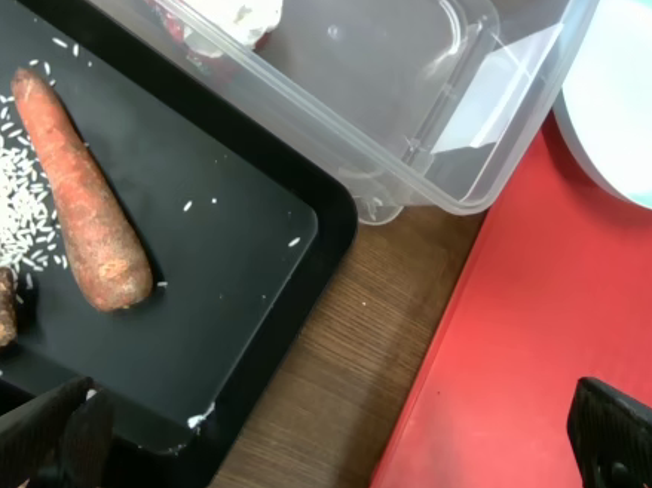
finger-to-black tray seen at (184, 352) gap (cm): 19.9
